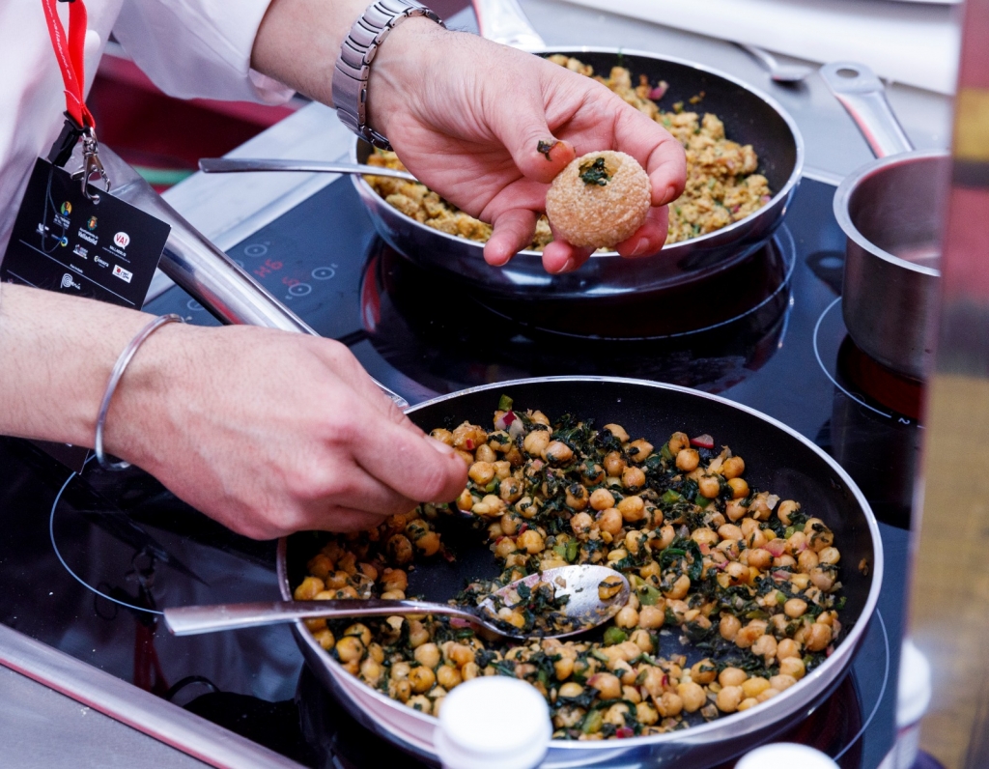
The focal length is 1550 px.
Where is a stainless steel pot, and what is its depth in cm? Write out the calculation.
Location: (890, 229)
Edges: (868, 69), (904, 374)
Size in the image = √((904 − 868)² + (374 − 69)²) = 307 px
Real size ≈ 16.8 cm
Distance from the camera = focal length × real size ÷ size in the image = 1550 × 16.8 ÷ 307 = 84.8 cm
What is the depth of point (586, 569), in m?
0.703
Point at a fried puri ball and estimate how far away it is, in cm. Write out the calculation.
Location: (599, 199)
Edges: (551, 224), (646, 175)
Size in the image = √((646 − 551)² + (224 − 175)²) = 107 px
Real size ≈ 5.3 cm
Distance from the camera = focal length × real size ÷ size in the image = 1550 × 5.3 ÷ 107 = 76.8 cm
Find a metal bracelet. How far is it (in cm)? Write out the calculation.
Location: (117, 380)
Edges: (97, 459), (162, 315)
Size in the image = √((162 − 97)² + (459 − 315)²) = 158 px
Real size ≈ 6.8 cm
Distance from the camera = focal length × real size ÷ size in the image = 1550 × 6.8 ÷ 158 = 66.7 cm
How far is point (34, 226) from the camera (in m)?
0.799
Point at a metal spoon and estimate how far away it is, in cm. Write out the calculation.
Location: (485, 616)
Edges: (168, 620), (627, 597)
Size in the image = √((627 − 168)² + (620 − 597)²) = 460 px
Real size ≈ 19.4 cm
Distance from the camera = focal length × real size ÷ size in the image = 1550 × 19.4 ÷ 460 = 65.4 cm
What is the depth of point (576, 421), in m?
0.779
